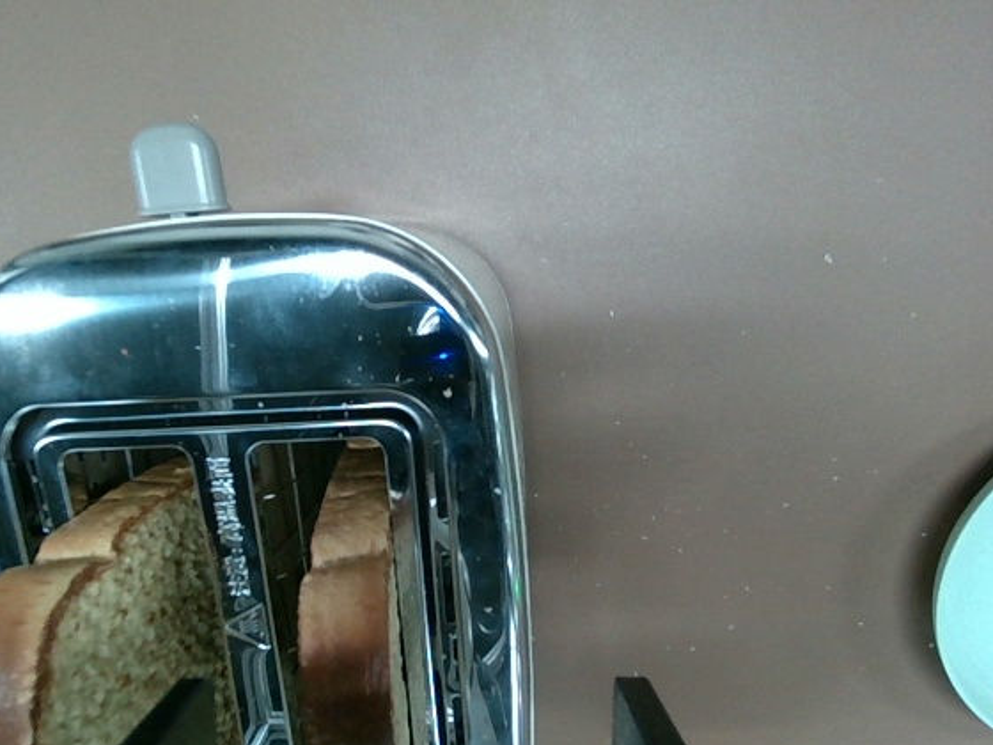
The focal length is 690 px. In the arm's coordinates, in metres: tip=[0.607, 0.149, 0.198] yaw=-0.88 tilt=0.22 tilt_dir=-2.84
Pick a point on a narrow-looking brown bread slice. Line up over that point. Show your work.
Narrow-looking brown bread slice: pixel (86, 634)
Where the gripper would land: (416, 693)
Gap right in the image: about -0.081 m
Gap up in the image: about 0.014 m
Image right, in the arm's axes = (cos(yaw), sin(yaw)) = (cos(-0.88), sin(-0.88)) = (0.637, -0.771)
Image up, in the arm's axes = (-sin(yaw), cos(yaw)) = (0.771, 0.637)
Move = gap right * image right + gap up * image up = -0.081 * (0.637, -0.771) + 0.014 * (0.771, 0.637) = (-0.041, 0.071) m
New position = tip + move = (0.607, 0.149) + (-0.041, 0.071) = (0.566, 0.220) m
Distance to move = sqrt((-0.041)^2 + 0.071^2) = 0.082 m
Lined up before the move (within 0.02 m)? 0.082 >= 0.02, so no
